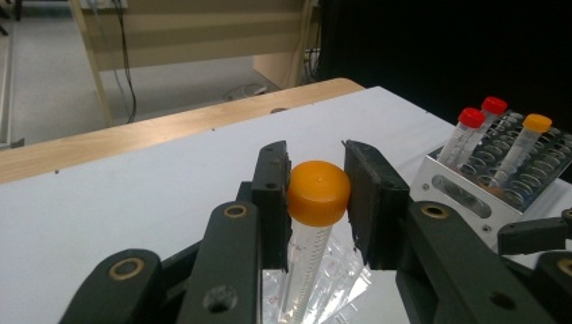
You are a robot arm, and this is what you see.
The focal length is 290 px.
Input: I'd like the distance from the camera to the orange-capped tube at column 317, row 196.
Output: 9.0 centimeters
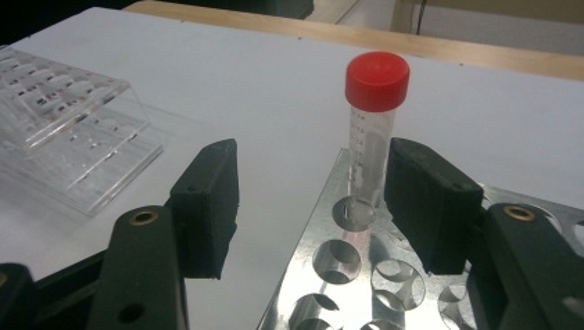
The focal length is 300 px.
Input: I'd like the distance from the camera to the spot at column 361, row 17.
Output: 212.1 centimeters
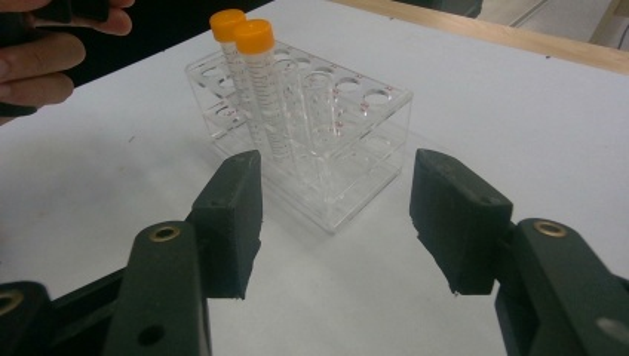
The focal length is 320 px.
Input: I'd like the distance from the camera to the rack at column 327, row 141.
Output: 18.1 centimeters
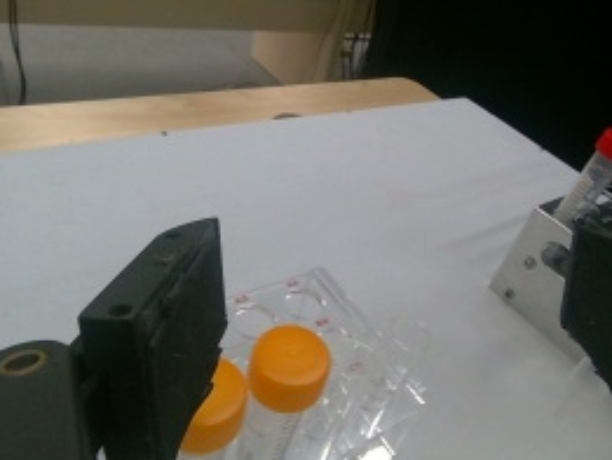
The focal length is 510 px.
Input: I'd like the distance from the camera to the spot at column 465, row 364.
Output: 30.0 centimeters
